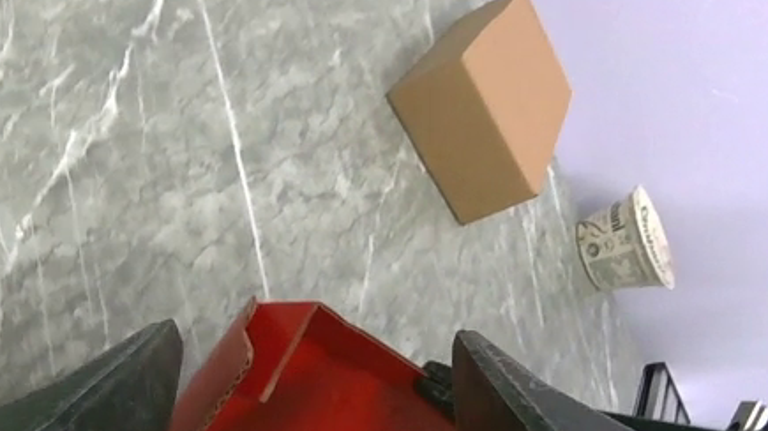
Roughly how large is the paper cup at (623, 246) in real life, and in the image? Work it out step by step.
Actual size ~ 7.1 cm
Opposite edges: (610, 206), (637, 287)
Apparent size = sqrt((637 - 610)**2 + (287 - 206)**2) = 85 px
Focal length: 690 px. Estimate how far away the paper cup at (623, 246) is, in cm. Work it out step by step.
Distance = focal length * actual size / apparent size = 690 * 7.1 / 85 = 57.6 cm
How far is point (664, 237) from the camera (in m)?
0.630
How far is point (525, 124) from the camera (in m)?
0.417
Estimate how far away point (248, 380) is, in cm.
16.8
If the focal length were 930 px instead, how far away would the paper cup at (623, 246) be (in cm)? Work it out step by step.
Distance = focal length * actual size / apparent size = 930 * 7.1 / 85 = 77.7 cm
